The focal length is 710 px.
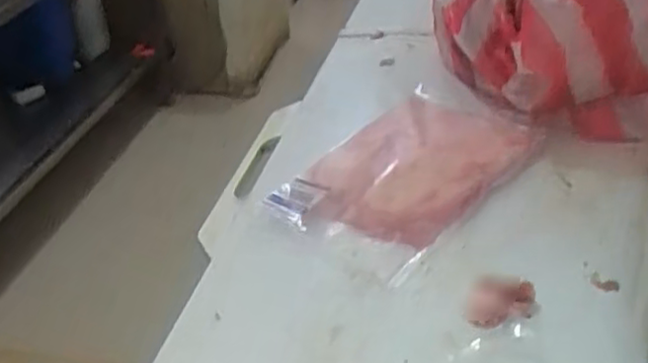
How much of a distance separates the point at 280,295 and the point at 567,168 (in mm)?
316

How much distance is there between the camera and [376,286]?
0.59 metres

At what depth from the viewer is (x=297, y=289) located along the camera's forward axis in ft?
2.02

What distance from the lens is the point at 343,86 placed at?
1.06 m

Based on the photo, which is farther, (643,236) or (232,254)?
(232,254)

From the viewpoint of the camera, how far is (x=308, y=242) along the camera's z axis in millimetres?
647

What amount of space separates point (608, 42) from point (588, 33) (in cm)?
2.8

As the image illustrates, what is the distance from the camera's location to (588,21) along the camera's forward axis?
2.137ft

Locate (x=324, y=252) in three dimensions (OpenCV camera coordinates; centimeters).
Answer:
(0.0, 6.3, 63.2)

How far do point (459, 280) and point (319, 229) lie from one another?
14.2 cm

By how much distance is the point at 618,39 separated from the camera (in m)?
0.68

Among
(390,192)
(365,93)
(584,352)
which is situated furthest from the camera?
(365,93)

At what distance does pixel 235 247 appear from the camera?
2.202 ft

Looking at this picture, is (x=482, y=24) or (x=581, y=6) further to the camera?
(x=482, y=24)

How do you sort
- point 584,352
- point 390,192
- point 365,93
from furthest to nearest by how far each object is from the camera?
point 365,93 → point 390,192 → point 584,352

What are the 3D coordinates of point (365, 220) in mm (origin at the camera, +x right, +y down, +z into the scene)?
(38, 36, 648)

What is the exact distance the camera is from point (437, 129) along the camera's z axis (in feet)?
2.33

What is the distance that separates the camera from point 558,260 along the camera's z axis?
0.59m

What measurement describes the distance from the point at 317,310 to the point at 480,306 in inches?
5.24

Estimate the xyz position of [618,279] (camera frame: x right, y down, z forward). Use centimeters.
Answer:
(24.1, 8.0, 57.4)

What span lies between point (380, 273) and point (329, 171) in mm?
150

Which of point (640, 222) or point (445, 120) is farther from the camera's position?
point (445, 120)

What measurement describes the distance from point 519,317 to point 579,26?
291mm
